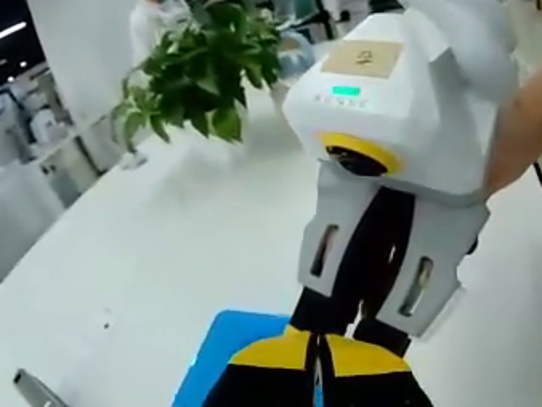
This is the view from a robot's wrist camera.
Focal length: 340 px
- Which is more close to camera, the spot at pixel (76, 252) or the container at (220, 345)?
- Going with the container at (220, 345).
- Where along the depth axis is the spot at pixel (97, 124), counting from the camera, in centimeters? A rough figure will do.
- 289 centimeters.
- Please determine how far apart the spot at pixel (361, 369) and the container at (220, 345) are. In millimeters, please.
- That's roughly 259 millimeters.
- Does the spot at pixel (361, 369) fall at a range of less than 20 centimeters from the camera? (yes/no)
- Yes
